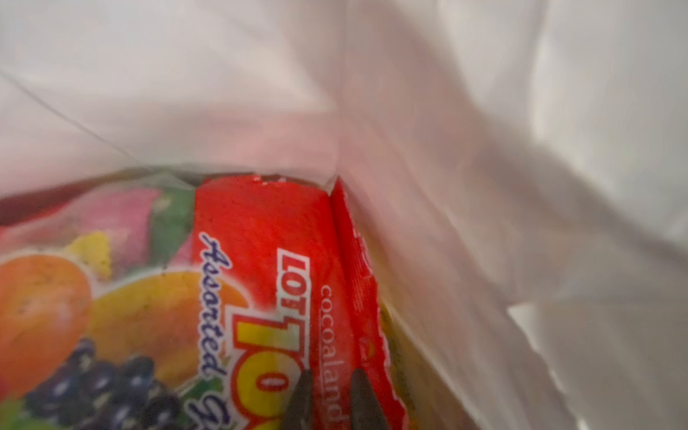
Is the point at (x=149, y=357) at a shallower depth than the point at (x=148, y=173)?
Yes
Can you estimate how far the point at (x=149, y=357) is from the point at (x=148, y=173)? Reply in plain English.
Roughly 2 inches in a straight line.
Could you estimate how far the point at (x=206, y=307) is from the camera? Reply in plain English.
It's roughly 3 inches from the lens.
Distance between the point at (x=69, y=99) and the point at (x=369, y=291) please
Reply in plain English.
Around 4 inches, point to point.
camera to the point at (x=138, y=225) distance pls
Reply in plain English.
I'd say 3 inches.
